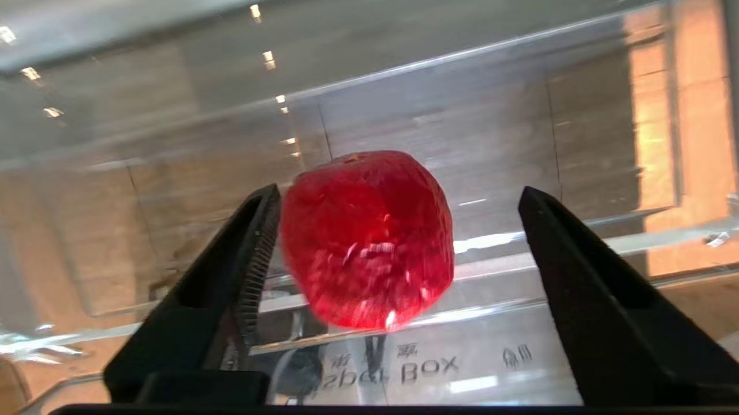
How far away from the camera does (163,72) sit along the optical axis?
0.25 m

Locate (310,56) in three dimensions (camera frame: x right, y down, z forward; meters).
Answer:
(-0.039, -0.101, 0.249)

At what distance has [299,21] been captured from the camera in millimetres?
243

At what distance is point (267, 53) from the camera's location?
250mm

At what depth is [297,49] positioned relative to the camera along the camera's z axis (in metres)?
0.25

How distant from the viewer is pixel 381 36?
24.2 cm

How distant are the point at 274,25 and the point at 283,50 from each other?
0.054 feet

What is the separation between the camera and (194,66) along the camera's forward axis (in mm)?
253

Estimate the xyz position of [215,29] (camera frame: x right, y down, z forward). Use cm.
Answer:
(-10.2, -11.9, 24.8)

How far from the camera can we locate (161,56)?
10.01 inches

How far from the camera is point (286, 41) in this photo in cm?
24.7

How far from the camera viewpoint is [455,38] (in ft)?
0.78

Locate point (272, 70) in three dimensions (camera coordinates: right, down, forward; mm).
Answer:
(-65, -93, 251)
